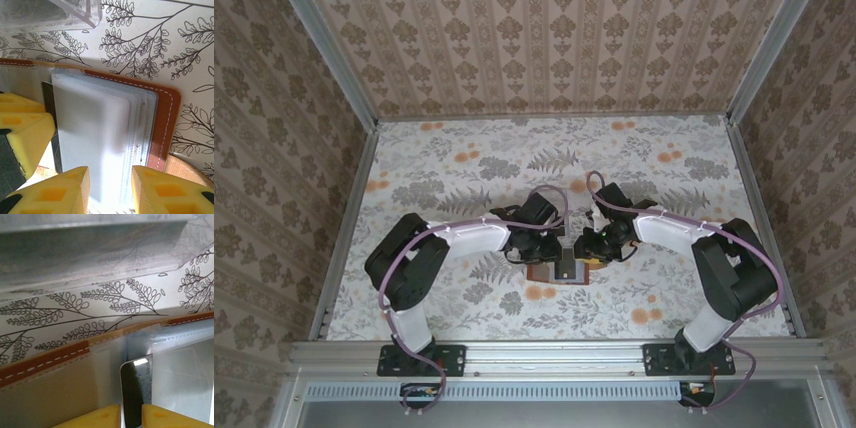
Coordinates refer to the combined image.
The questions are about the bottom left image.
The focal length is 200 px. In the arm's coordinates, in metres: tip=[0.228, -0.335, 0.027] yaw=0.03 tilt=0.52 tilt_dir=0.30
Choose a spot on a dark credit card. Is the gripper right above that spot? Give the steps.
Dark credit card: pixel (134, 391)
Spot straight below the gripper: (129, 410)
Offset right in the picture ≈ 0.004 m
Offset up in the picture ≈ 0.008 m
Picture right, in the arm's axes = (cos(yaw), sin(yaw)) = (cos(0.03), sin(0.03)) = (1.000, 0.030)
Picture up, in the arm's axes = (-sin(yaw), cos(yaw)) = (-0.030, 1.000)
Move = offset right × picture right + offset up × picture up = 0.004 × (1.000, 0.030) + 0.008 × (-0.030, 1.000) = (0.004, 0.008) m
New position = tip + move = (0.228, -0.335) + (0.004, 0.008) = (0.232, -0.327) m
Distance to move = √(0.004² + 0.008²) = 0.009 m
Lined up (within 0.02 m)? 0.009 < 0.02, so yes
